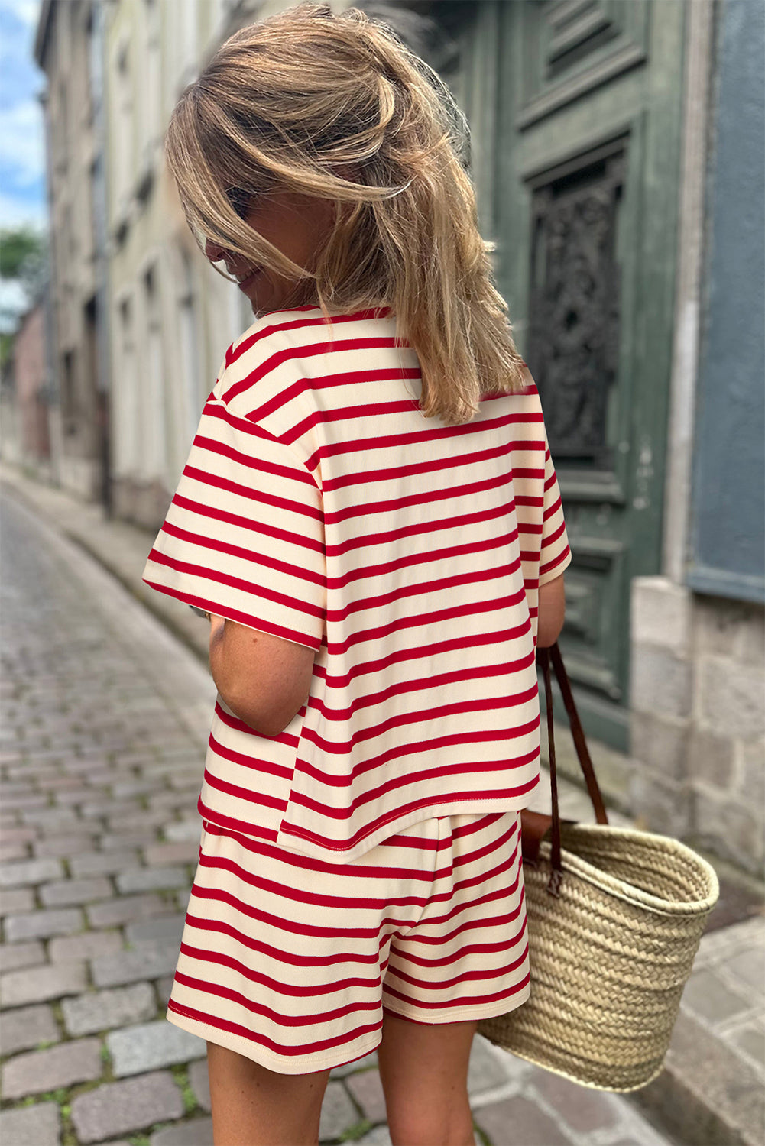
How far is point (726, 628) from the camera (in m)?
3.223
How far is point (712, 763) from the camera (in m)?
3.314
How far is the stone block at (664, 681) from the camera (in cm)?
344.3
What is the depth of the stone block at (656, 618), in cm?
341.6
